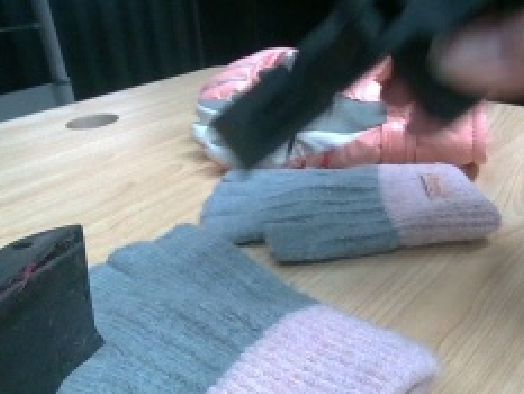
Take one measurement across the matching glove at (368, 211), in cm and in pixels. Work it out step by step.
Real span ≈ 15.6 cm
Edge pixels: (203, 218), (495, 207)
Span in pixels = √((495 - 203)² + (218 - 207)²) = 292 px
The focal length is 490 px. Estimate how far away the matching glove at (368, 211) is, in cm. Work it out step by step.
Distance = focal length × real span / span in pixels = 490 × 15.6 / 292 = 26.2 cm
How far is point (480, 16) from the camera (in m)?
0.14
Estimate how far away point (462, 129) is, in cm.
29.6
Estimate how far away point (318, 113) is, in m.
0.16
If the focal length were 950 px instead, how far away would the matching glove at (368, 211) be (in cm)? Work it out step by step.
Distance = focal length × real span / span in pixels = 950 × 15.6 / 292 = 50.8 cm
